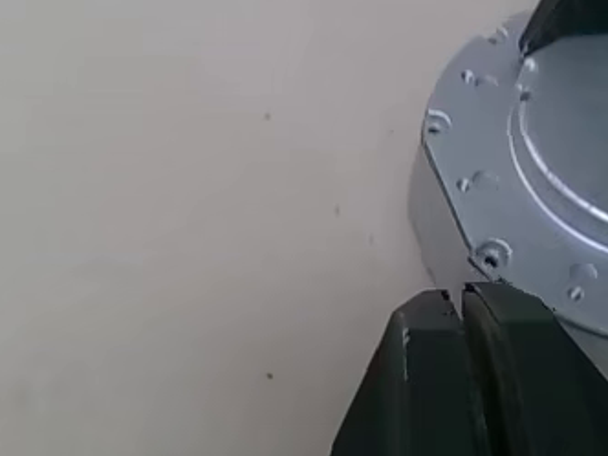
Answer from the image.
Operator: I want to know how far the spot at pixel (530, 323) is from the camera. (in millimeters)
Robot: 78 mm
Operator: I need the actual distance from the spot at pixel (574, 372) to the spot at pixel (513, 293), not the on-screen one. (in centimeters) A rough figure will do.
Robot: 2 cm
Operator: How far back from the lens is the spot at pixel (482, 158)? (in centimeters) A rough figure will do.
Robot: 15 cm
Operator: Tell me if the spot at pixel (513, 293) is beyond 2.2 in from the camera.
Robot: yep
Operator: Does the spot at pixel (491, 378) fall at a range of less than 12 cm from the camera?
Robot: yep
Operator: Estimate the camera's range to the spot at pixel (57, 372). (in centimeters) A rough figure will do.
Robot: 15 cm
